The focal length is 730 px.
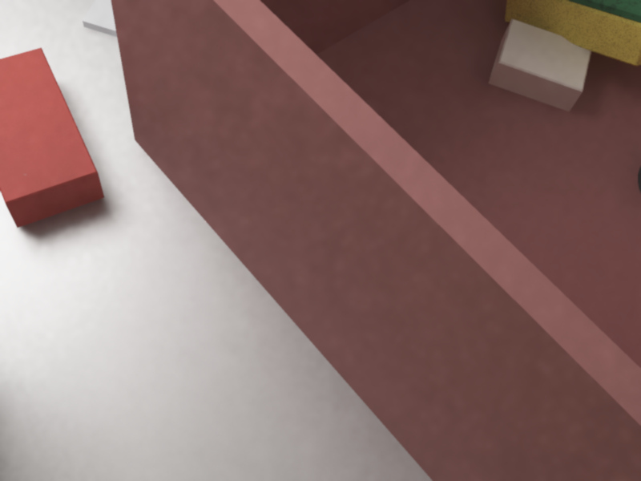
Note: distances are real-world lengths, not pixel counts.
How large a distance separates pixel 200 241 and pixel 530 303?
0.745 feet

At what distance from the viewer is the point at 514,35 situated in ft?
1.551

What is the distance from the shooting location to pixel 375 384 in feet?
1.131

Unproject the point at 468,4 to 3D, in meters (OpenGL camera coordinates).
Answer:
(0.103, 0.165, -0.512)

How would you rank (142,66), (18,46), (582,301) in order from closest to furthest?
(142,66) → (582,301) → (18,46)

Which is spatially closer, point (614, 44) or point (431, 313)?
point (431, 313)

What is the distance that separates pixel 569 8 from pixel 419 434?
0.289 metres

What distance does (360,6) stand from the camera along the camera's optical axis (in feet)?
1.531

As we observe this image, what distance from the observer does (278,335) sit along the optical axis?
38.3 centimetres

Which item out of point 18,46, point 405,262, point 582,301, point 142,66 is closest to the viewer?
point 405,262

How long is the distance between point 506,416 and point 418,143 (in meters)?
0.225

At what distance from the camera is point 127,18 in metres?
0.331

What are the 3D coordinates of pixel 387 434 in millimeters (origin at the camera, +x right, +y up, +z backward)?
(33, -96, -365)

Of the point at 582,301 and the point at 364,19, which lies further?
the point at 364,19

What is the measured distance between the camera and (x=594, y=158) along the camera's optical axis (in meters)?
0.461

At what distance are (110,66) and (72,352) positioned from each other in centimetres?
18.4

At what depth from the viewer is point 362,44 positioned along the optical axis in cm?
48.2

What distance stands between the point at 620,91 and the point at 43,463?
0.414 metres

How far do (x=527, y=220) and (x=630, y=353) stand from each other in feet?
0.305

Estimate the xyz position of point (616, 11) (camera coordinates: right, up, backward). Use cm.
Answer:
(17.8, 13.8, -44.2)

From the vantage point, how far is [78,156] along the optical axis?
0.389 metres

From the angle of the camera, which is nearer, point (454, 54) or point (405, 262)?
point (405, 262)

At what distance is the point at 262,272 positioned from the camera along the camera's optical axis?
1.253ft
